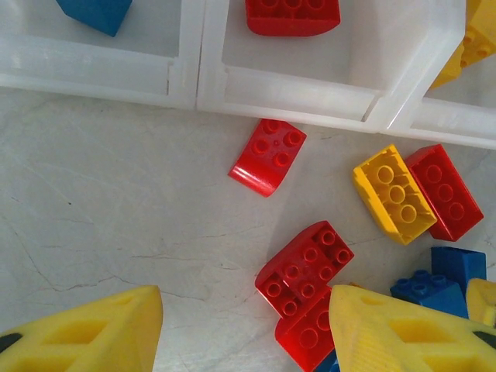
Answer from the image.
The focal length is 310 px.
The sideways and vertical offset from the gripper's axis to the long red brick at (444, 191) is 5.7 in to the right and 1.0 in down.
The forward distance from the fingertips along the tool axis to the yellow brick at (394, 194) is 4.8 in.
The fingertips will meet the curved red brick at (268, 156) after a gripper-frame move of 0.6 in to the right, 0.2 in up and 4.5 in forward.
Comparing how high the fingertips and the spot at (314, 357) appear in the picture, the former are higher.
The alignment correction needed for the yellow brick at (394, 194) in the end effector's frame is 4.1 in to the right and 1.0 in down.
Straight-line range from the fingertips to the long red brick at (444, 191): 7.6 in.
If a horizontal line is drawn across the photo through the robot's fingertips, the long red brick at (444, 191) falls above it.
